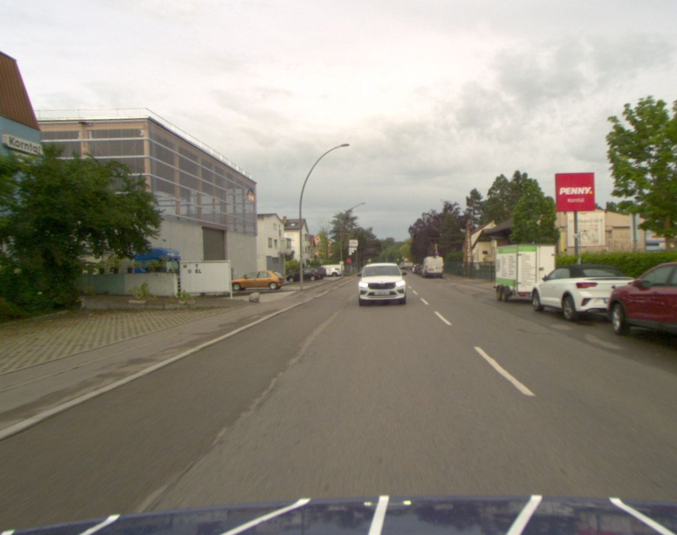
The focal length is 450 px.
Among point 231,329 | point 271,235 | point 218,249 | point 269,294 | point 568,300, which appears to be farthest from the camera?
point 271,235

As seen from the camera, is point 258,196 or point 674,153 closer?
point 674,153

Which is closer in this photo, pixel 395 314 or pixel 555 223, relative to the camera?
pixel 395 314

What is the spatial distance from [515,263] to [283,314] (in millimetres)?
9060

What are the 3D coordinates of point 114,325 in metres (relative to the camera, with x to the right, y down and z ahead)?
(-6.89, 1.83, 14.94)

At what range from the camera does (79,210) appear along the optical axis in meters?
17.6

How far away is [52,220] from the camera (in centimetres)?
1829

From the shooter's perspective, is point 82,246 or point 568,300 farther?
point 82,246

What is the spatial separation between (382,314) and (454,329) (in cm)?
438

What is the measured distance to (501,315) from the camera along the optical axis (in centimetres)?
1373

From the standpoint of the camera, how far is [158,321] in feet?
51.0

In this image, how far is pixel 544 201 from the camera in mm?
34847

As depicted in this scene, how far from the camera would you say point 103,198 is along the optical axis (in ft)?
59.1

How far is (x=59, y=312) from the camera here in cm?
1854

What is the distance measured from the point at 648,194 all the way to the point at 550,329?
8.19 metres

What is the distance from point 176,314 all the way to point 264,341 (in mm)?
8187

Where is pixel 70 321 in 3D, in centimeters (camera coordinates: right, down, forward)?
(-912, 190, 1665)

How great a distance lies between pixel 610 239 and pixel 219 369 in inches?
1719

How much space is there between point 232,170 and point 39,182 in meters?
33.2

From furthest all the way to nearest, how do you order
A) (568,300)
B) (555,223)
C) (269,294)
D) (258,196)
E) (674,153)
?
(258,196)
(555,223)
(269,294)
(674,153)
(568,300)

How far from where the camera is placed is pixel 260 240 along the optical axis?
6783cm

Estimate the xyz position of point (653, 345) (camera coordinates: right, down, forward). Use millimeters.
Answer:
(6279, 1554, 8284)

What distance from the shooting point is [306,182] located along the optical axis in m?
31.3
